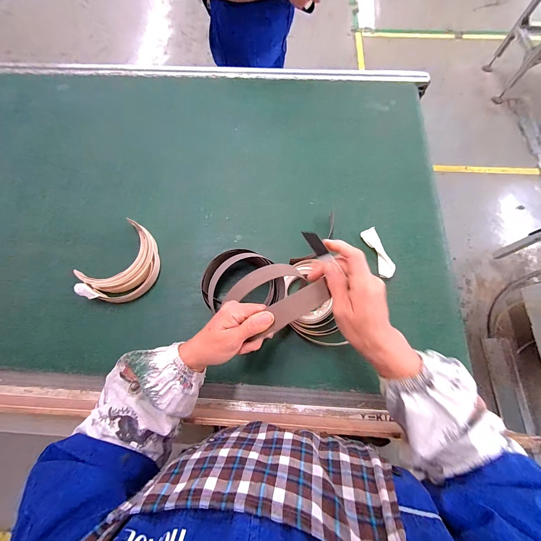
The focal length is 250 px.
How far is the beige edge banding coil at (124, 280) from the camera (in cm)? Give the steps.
Endpoints: (77, 295), (146, 228)
Real span: about 19.6 cm
Span in the image = sqrt((146 - 77)^2 + (295 - 228)^2) = 96 px
Distance = focal length * real span / span in the image = 250 * 19.6 / 96 = 51.0 cm
